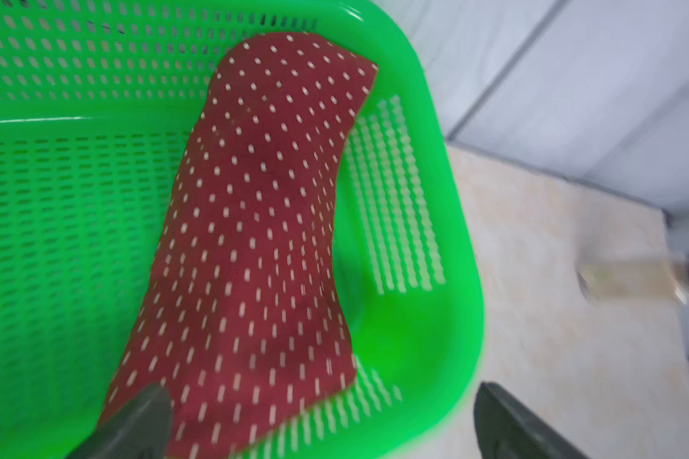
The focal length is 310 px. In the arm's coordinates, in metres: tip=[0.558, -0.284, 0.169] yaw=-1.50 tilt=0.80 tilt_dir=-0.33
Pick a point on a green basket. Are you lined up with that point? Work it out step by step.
Green basket: at (454, 210)
Spot straight below the gripper: (248, 344)
Gap right in the image ~ 0.125 m
Gap up in the image ~ 0.075 m
Image right, in the arm's axes = (cos(yaw), sin(yaw)) = (cos(-1.50), sin(-1.50)) = (0.071, -0.997)
Image up, in the arm's axes = (-sin(yaw), cos(yaw)) = (0.997, 0.071)
Move = gap right * image right + gap up * image up = 0.125 * (0.071, -0.997) + 0.075 * (0.997, 0.071) = (0.084, -0.119) m
Target = tip + move = (0.558, -0.284) + (0.084, -0.119) = (0.642, -0.403) m
Distance to move = sqrt(0.084**2 + (-0.119)**2) = 0.146 m
Lined up (within 0.02 m)? 0.146 >= 0.02, so no
